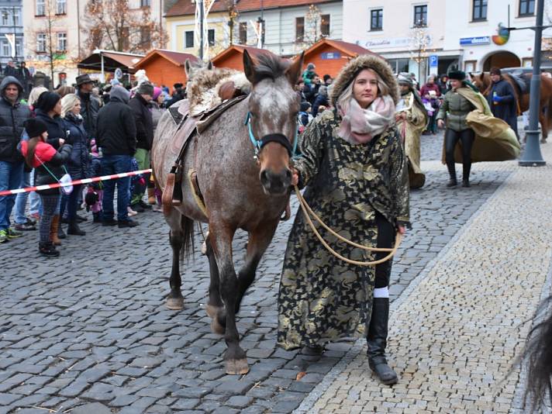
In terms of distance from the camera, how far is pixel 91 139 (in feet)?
39.0

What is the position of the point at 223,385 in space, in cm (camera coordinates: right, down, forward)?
(-35, 118, 455)

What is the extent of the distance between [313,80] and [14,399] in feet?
52.2

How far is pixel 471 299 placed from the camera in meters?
6.17

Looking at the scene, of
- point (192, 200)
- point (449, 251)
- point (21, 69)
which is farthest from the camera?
point (21, 69)

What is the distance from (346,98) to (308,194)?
2.35ft

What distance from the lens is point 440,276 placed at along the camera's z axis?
22.8 feet

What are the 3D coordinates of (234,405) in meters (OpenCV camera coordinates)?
(-0.25, 1.22, 4.22)

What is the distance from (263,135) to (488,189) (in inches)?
342

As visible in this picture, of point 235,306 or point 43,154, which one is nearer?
point 235,306

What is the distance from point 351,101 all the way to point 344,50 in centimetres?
2648

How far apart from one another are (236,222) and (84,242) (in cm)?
506

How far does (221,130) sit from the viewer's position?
5088mm

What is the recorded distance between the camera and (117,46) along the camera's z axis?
54.6 meters

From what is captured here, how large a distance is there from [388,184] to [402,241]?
406 centimetres

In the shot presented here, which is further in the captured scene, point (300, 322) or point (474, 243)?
point (474, 243)

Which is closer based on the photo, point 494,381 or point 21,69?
point 494,381

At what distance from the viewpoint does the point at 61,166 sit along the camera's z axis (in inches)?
355

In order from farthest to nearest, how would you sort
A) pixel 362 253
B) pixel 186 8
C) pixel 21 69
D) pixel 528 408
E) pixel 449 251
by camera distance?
pixel 186 8 → pixel 21 69 → pixel 449 251 → pixel 362 253 → pixel 528 408

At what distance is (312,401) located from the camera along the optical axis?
13.8ft

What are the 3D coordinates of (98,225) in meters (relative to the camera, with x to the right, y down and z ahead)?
(-2.75, 0.28, 10.67)

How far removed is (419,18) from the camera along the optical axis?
50.1 metres

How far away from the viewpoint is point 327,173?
184 inches
